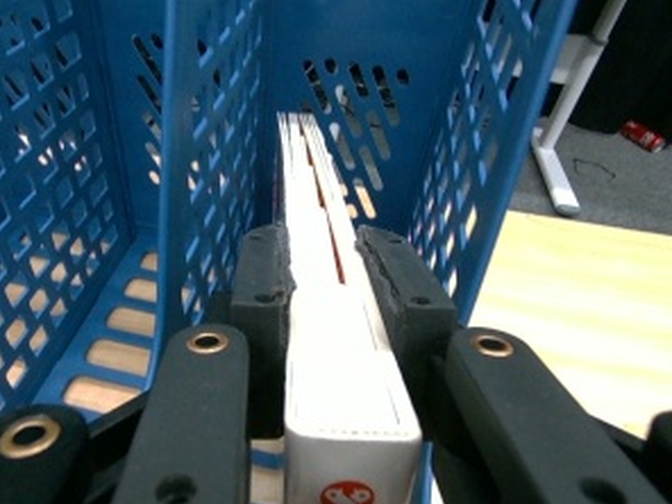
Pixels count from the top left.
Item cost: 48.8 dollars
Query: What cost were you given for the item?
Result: 48.8 dollars
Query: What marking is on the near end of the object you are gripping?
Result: A red round logo with white shapes
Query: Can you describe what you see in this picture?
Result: A dark gripper holds a slim white object inside a blue plastic basket, with a pale wooden surface and a grey floor beyond.
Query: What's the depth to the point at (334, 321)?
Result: 8.8 cm
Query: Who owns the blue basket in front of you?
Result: I can't tell who owns it from the photo.
